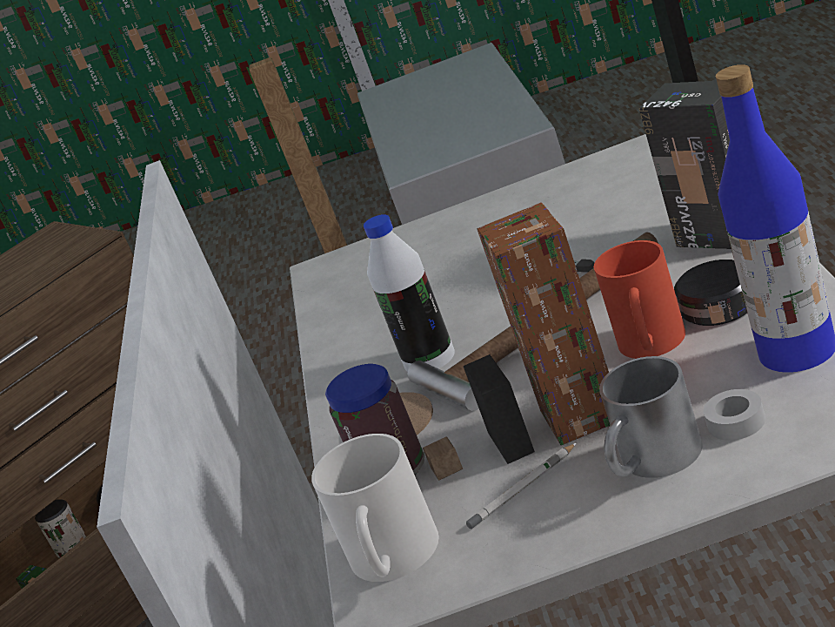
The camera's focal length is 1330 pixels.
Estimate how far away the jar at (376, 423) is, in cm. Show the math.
Real span ≈ 7.0 cm
Endpoints: (341, 438), (406, 412)
Apparent span = sqrt((406 - 341)^2 + (438 - 412)^2) = 70 px
Depth = focal length * real span / apparent span = 1330 * 7.0 / 70 = 133.0 cm
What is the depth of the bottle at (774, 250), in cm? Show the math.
Real span ≈ 30.6 cm
Endpoints: (730, 66), (803, 369)
Apparent span = sqrt((803 - 730)^2 + (369 - 66)^2) = 312 px
Depth = focal length * real span / apparent span = 1330 * 30.6 / 312 = 130.4 cm
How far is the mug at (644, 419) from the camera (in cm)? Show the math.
Real span ≈ 11.1 cm
Endpoints: (628, 361), (661, 476)
Apparent span = sqrt((661 - 628)^2 + (476 - 361)^2) = 120 px
Depth = focal length * real span / apparent span = 1330 * 11.1 / 120 = 123.0 cm
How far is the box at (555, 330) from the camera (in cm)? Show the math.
Real span ≈ 23.0 cm
Endpoints: (514, 213), (591, 432)
Apparent span = sqrt((591 - 514)^2 + (432 - 213)^2) = 232 px
Depth = focal length * real span / apparent span = 1330 * 23.0 / 232 = 131.9 cm
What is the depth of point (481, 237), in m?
1.266
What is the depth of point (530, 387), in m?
1.423
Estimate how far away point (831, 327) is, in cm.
128.8
